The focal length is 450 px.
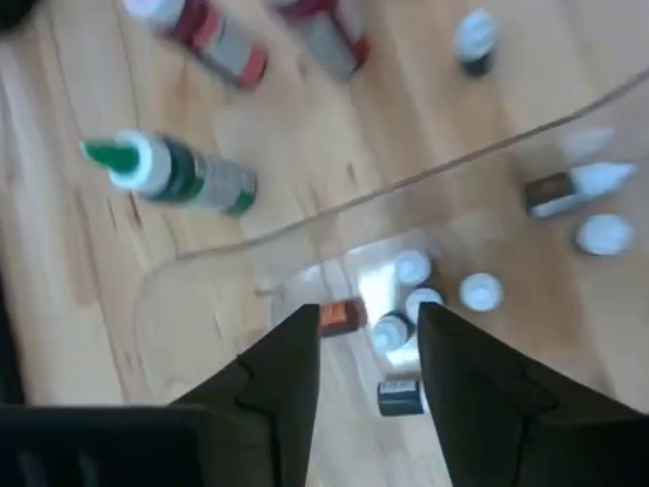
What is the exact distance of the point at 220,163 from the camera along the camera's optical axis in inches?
10.21

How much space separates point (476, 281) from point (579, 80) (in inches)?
4.88

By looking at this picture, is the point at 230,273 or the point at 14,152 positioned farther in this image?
the point at 14,152

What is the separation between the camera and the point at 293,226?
0.28 meters

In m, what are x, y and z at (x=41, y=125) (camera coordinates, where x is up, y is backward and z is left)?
(0.095, -0.362, 0.229)

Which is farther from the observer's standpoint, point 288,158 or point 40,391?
point 40,391

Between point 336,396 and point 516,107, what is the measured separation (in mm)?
196

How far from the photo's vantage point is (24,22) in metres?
0.37

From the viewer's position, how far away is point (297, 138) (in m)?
0.29

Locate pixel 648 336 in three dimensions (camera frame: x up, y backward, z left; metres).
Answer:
(-0.046, -0.217, -0.162)

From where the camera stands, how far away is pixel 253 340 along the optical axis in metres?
0.29

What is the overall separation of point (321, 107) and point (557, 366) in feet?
0.66

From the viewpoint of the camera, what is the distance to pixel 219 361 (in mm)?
299

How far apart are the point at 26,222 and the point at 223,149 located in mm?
189

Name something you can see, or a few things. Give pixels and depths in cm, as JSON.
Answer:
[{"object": "tray", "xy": [184, 277], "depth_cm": 31.1}]

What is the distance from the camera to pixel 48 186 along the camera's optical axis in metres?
0.36

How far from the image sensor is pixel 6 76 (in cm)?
37.8

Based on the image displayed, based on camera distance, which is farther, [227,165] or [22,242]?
[22,242]
